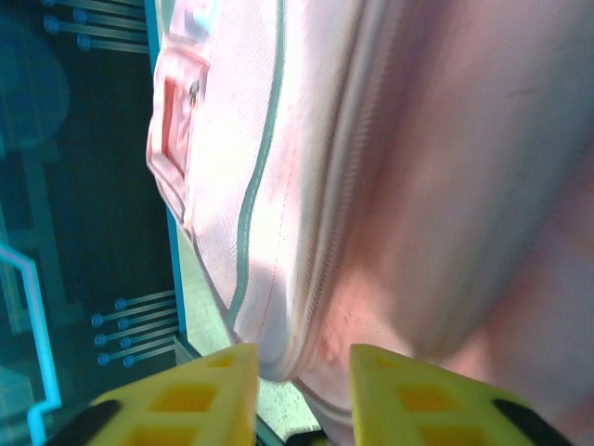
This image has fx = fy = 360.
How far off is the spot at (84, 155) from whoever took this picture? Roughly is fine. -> Roughly 58 cm.
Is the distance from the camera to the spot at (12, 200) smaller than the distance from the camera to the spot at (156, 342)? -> Yes
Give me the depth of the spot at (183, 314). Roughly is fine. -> 68 cm, roughly.
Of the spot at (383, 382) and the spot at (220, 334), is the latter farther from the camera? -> Yes
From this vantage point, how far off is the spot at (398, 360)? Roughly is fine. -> Roughly 8 cm from the viewpoint.
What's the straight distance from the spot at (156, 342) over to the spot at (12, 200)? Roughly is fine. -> I get 34 cm.
